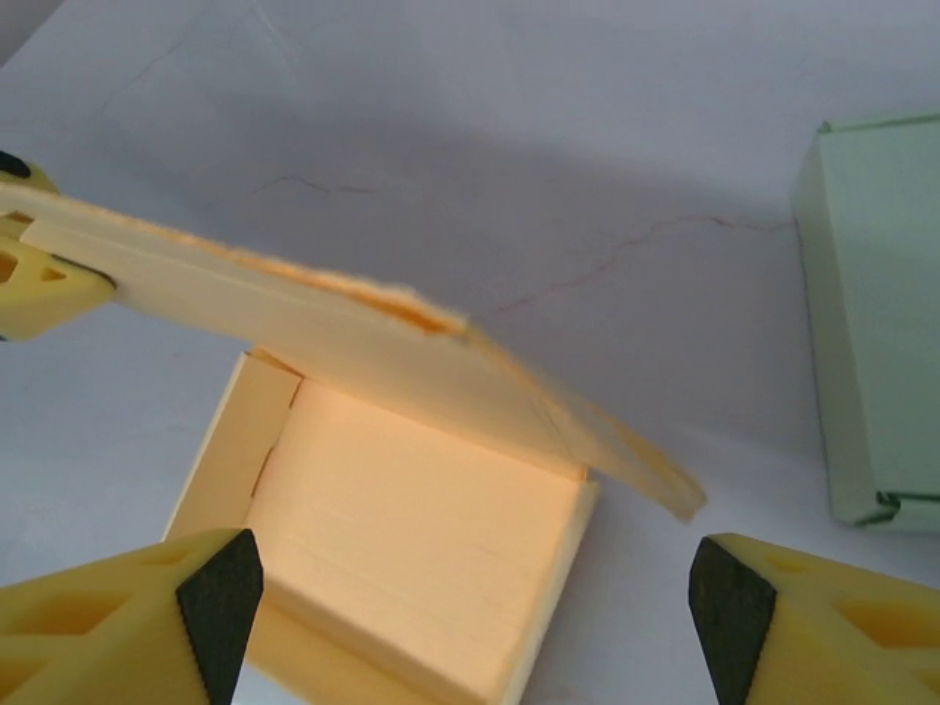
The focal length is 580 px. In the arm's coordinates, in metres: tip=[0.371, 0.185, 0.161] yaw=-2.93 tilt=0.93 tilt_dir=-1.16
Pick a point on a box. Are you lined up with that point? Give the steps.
Box: at (428, 545)
Where the gripper would land, going straight down: (575, 595)
Gap right in the image ≈ -0.061 m
Gap up in the image ≈ 0.020 m
Image right, in the arm's axes = (cos(yaw), sin(yaw)) = (cos(-2.93), sin(-2.93)) = (-0.978, -0.210)
Image up, in the arm's axes = (-sin(yaw), cos(yaw)) = (0.210, -0.978)
Move = gap right · image right + gap up · image up = -0.061 · (-0.978, -0.210) + 0.020 · (0.210, -0.978) = (0.064, -0.007) m
New position = tip + move = (0.371, 0.185) + (0.064, -0.007) = (0.435, 0.178) m
Length of the move = √(0.064² + (-0.007)²) = 0.064 m
Lined up (within 0.02 m)? 0.064 ≥ 0.02, so no
